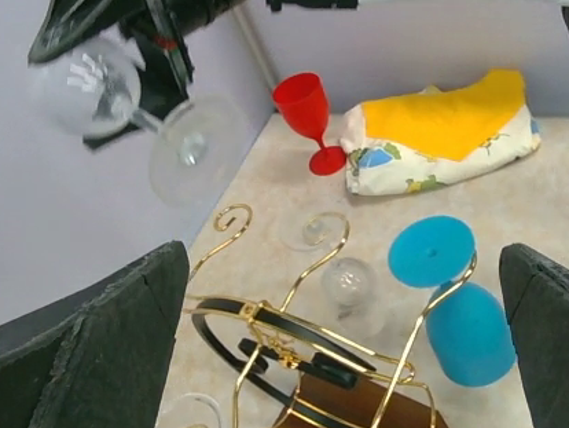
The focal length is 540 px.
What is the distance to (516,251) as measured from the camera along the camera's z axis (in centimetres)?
13.3

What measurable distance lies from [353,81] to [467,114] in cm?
26.8

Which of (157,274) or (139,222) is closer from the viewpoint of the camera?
(157,274)

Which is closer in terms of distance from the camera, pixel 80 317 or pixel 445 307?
pixel 80 317

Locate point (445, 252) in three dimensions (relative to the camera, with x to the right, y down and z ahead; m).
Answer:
(0.132, 0.031, 0.430)

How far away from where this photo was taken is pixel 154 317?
0.130m

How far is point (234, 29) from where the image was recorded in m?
1.031

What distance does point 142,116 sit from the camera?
0.389m

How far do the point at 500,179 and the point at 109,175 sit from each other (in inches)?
23.62

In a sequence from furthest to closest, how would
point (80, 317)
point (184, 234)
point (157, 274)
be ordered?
point (184, 234), point (157, 274), point (80, 317)

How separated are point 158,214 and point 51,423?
86.6 cm

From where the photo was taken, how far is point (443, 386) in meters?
0.642

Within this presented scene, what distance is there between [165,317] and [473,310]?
40.1 centimetres

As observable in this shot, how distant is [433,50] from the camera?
908 mm

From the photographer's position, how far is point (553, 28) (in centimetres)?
78.0

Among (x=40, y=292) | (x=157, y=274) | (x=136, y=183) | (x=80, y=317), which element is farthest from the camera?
(x=136, y=183)

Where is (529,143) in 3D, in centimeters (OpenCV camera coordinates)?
(38.2, -10.9, 79.9)

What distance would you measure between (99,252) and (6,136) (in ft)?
0.723

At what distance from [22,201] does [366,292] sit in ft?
1.533

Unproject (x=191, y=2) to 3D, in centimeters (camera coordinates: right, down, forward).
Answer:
(-6.8, -15.6, 39.7)

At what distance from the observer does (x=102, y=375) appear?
0.104m

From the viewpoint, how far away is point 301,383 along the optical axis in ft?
2.282

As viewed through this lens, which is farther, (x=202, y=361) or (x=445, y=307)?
(x=202, y=361)
